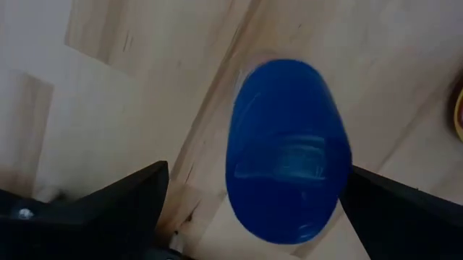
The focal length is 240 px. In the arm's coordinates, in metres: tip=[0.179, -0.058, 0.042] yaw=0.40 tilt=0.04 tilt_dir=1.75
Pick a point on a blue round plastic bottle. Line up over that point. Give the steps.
Blue round plastic bottle: pixel (288, 169)
Where the gripper would land: (254, 172)
Error right in the picture ≈ 0.007 m
Error up in the picture ≈ 0.019 m
Picture right, in the arm's axes = (cos(yaw), sin(yaw)) = (cos(0.40), sin(0.40)) = (0.921, 0.389)
Picture up, in the arm's axes = (-sin(yaw), cos(yaw)) = (-0.389, 0.921)
Move = error right × picture right + error up × picture up = 0.007 × (0.921, 0.389) + 0.019 × (-0.389, 0.921) = (-0.001, 0.020) m
New position = tip + move = (0.179, -0.058) + (-0.001, 0.020) = (0.178, -0.038) m
Distance to move = √((-0.001)² + 0.020²) = 0.02002 m
Lined up before moving (within 0.02 m)? 0.02002 ≥ 0.02, so no
